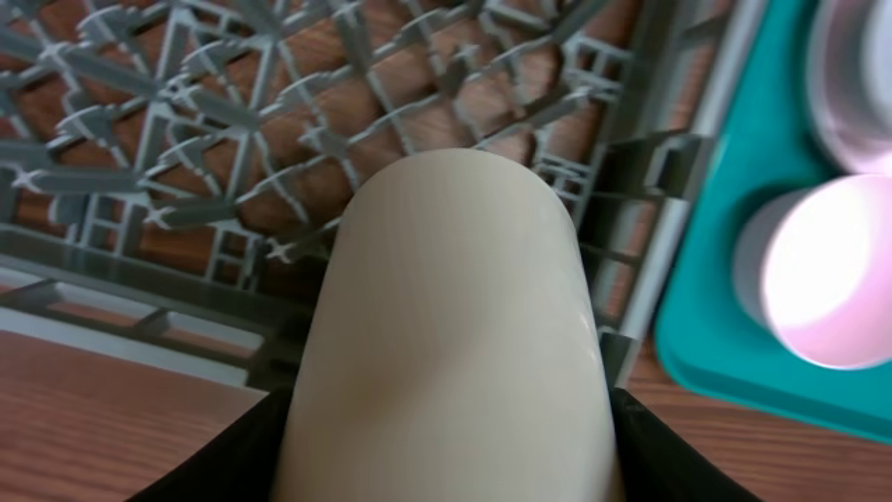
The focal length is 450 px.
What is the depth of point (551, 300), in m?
0.08
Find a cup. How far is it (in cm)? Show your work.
Pixel: (813, 251)
Endpoints: (811, 190), (811, 361)
Size in the image = 361 - 190 = 171 px
Real size ≈ 10.6 cm
Depth = focal length * real size / size in the image = 450 * 10.6 / 171 = 27.9 cm
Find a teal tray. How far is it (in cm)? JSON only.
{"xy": [726, 360], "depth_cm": 32.4}
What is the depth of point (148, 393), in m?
0.29
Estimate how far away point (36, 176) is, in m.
0.18
